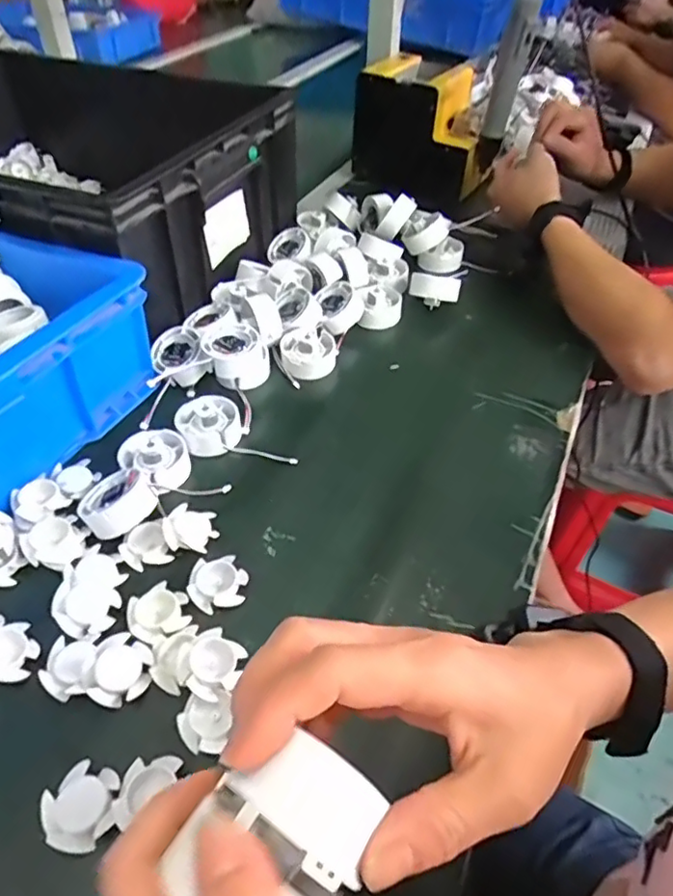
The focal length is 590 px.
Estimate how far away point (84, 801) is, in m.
0.32
